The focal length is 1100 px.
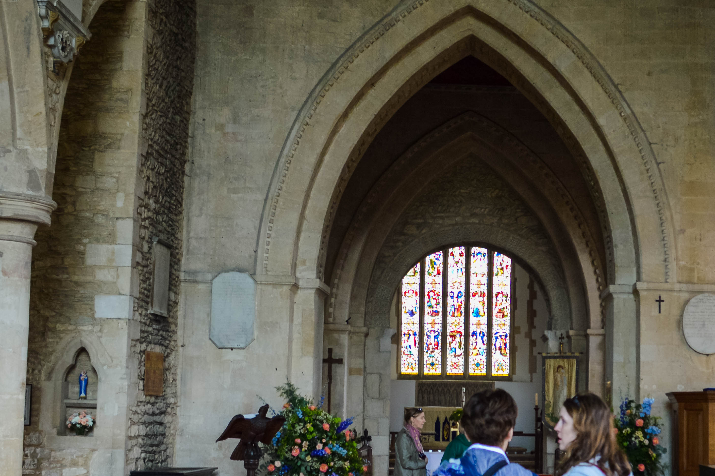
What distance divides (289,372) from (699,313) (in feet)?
13.9

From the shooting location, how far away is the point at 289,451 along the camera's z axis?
10.1 m

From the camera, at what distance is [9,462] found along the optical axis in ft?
24.6

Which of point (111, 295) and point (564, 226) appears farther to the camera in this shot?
point (564, 226)

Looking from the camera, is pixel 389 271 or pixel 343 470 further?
pixel 389 271

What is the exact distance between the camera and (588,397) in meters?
3.38

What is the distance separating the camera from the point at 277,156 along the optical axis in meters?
11.7

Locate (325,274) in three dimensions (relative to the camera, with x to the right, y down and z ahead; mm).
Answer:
(-423, 507, 15282)

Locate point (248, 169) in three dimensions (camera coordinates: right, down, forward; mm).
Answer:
(-1107, -703, 11679)

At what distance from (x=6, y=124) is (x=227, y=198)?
4.07 m

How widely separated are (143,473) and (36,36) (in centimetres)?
390

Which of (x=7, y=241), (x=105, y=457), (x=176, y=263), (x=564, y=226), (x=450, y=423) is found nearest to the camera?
(x=7, y=241)

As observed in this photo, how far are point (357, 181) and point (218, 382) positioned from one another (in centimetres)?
503

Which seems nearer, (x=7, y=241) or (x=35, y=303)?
(x=7, y=241)

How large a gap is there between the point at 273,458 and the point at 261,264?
2.03 metres

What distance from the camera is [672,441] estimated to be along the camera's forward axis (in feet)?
34.9

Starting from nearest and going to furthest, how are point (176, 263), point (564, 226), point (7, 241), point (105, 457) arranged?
point (7, 241), point (105, 457), point (176, 263), point (564, 226)

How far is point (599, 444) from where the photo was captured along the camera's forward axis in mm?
3272

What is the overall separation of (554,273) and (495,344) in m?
5.20

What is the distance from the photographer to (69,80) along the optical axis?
385 inches

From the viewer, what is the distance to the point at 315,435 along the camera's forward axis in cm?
1014

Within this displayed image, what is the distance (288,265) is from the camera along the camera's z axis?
11.5 m

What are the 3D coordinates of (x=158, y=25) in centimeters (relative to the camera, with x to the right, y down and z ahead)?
(-181, -195, 1061)
